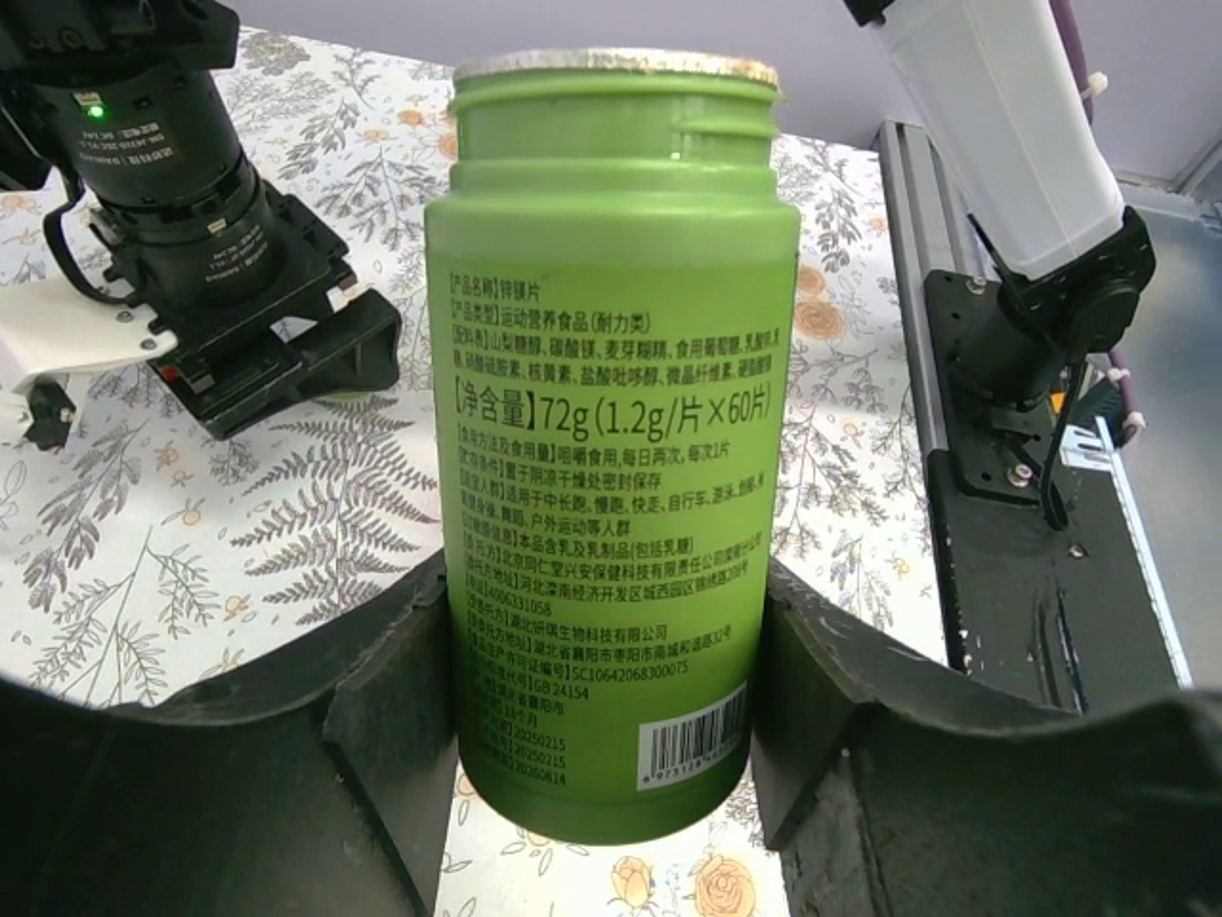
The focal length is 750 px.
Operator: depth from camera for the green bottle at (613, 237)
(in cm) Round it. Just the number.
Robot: 8
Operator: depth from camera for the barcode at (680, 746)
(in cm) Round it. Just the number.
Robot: 10
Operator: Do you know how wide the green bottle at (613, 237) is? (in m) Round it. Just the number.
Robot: 0.04
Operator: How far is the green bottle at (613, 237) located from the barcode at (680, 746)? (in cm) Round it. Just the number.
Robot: 7
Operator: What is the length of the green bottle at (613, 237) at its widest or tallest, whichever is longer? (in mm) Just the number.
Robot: 101
